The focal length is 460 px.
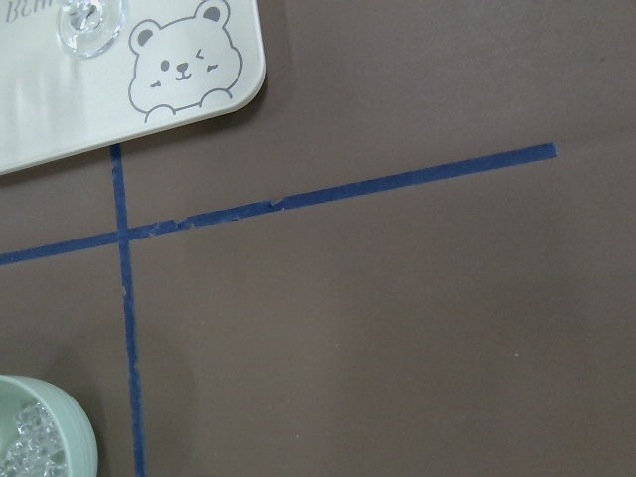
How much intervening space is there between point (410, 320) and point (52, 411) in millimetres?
250

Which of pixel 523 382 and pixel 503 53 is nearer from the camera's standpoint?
pixel 523 382

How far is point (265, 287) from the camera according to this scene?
337 mm

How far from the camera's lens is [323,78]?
0.342 m

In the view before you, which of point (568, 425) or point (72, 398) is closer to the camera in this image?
point (568, 425)

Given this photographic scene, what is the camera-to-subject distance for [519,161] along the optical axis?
0.300 m

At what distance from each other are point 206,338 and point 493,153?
0.243 meters

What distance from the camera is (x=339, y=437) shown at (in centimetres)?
31.2

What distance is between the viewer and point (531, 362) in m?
0.287

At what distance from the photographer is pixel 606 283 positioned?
0.280 metres

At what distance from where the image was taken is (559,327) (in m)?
0.284

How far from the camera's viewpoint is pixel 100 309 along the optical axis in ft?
1.221

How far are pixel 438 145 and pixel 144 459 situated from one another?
1.040ft

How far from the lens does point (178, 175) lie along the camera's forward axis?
0.366 meters

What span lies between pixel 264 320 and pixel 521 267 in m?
0.178

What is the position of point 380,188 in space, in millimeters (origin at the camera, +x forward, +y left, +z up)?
(322, -43, 34)

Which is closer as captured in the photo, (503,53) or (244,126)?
(503,53)

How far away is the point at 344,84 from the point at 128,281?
0.748ft

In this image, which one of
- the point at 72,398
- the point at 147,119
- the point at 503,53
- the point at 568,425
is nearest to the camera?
the point at 568,425

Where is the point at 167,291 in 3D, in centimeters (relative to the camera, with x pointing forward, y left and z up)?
(35.8, 11.8, -4.3)

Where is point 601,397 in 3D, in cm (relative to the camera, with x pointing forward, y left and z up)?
(27.5, -16.9, -9.6)

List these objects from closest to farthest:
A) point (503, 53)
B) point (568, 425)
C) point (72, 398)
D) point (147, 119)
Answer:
1. point (568, 425)
2. point (503, 53)
3. point (72, 398)
4. point (147, 119)

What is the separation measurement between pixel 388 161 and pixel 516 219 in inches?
3.66
